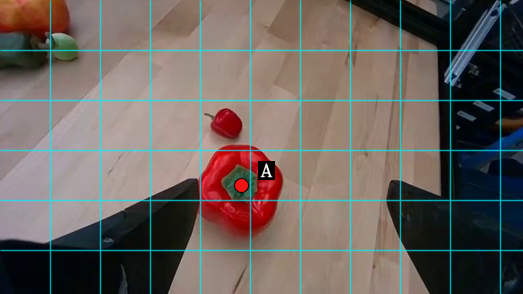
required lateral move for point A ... left
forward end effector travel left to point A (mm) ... 95
